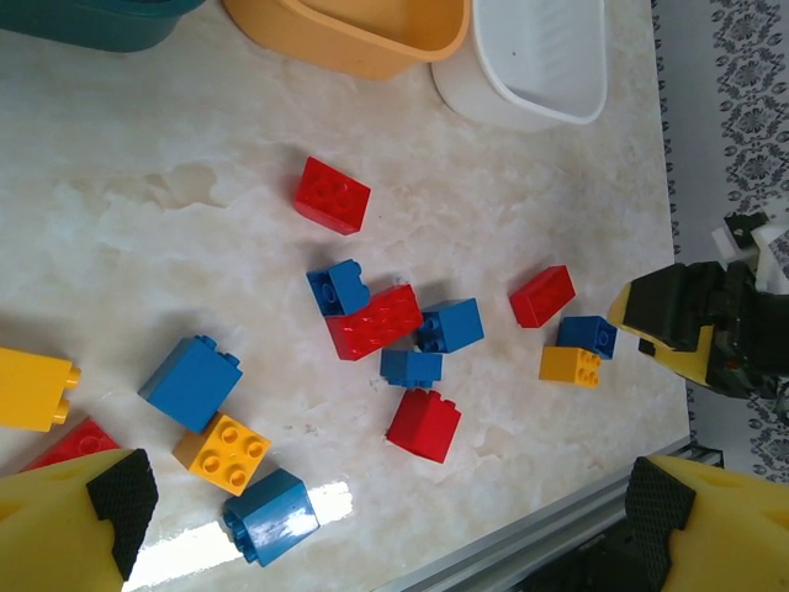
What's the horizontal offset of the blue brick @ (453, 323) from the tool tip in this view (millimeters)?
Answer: 45 mm to the right to line up with the blue brick @ (453, 323).
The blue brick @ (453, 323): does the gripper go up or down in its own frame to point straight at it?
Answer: For pointing at the blue brick @ (453, 323), the required vertical shift in the tool frame is down.
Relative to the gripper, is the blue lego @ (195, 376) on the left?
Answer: Yes.
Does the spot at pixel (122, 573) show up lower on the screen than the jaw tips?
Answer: Yes.
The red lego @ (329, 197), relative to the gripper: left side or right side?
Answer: I'd say left.
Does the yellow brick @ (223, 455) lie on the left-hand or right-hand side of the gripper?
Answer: left
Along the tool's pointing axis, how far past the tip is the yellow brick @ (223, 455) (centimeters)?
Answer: Around 12 cm forward.
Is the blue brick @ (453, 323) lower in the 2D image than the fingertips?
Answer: No.
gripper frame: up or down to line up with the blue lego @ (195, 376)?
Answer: In the gripper's own frame, pointing straight at the blue lego @ (195, 376) requires the gripper to move down.
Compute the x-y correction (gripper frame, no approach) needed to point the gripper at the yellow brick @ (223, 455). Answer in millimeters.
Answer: To center the yellow brick @ (223, 455) on the tool axis, the gripper moves 85 mm to the left and 107 mm down.
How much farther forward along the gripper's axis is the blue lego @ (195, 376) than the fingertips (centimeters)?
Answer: Roughly 14 cm ahead of the tips.
